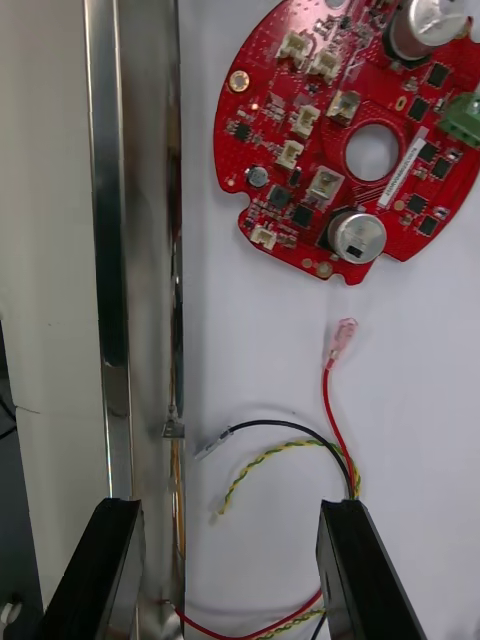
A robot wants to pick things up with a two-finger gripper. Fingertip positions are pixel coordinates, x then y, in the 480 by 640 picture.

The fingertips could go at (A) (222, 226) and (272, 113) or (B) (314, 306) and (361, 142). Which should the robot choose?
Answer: B

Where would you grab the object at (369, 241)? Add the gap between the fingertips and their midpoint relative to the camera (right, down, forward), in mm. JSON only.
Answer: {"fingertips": [[321, 282], [378, 179]], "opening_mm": 38, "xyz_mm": [40, -30, 135]}

